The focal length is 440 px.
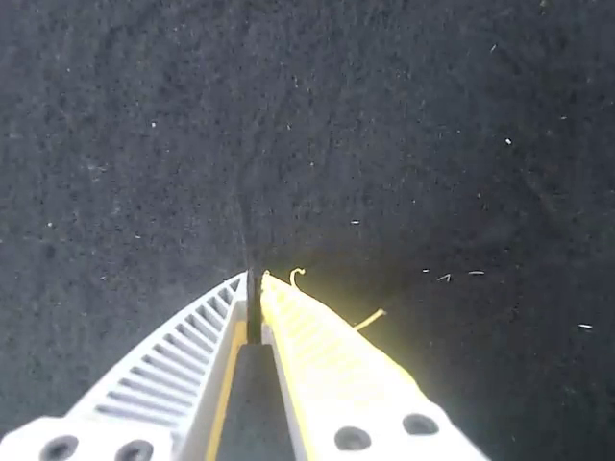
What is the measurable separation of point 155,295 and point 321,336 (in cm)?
5.8

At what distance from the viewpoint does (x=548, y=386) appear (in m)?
0.126

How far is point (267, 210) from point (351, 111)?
0.127ft

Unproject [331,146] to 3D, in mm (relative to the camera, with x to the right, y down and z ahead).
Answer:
(10, -23, 130)

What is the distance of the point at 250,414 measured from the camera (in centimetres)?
12.7

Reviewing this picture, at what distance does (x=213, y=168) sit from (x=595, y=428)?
0.134 m

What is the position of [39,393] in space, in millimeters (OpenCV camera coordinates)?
(-76, 50, 130)

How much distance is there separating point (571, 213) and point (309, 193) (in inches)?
3.03

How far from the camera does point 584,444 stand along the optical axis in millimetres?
125

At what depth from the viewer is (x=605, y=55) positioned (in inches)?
5.21

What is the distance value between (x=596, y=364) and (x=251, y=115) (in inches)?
4.88

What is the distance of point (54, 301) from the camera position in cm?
13.1

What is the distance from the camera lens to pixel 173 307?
130 millimetres

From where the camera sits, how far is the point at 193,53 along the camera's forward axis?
0.133 metres

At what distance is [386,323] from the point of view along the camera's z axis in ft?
0.422

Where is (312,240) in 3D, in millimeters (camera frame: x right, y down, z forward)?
(5, 5, 130)

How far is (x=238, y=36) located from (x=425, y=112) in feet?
0.199

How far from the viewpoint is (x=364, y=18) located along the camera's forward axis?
0.133m
